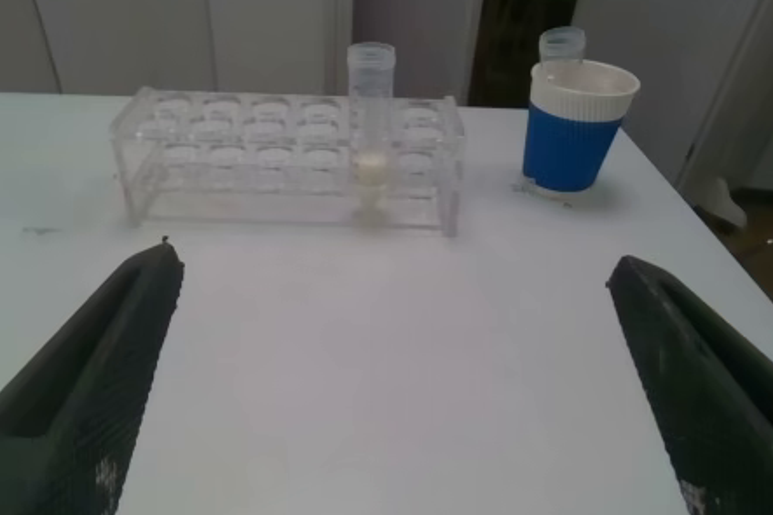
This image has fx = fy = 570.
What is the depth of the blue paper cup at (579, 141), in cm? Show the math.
Actual size ~ 9.8 cm
Opposite edges: (574, 192), (587, 61)
Size in the image = sqrt((587 - 574)**2 + (192 - 61)**2) = 132 px
Distance from the camera = focal length * actual size / size in the image = 570 * 9.8 / 132 = 42.3 cm
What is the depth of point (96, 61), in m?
1.359
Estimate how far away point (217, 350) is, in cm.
32.0
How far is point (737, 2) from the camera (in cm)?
128.4
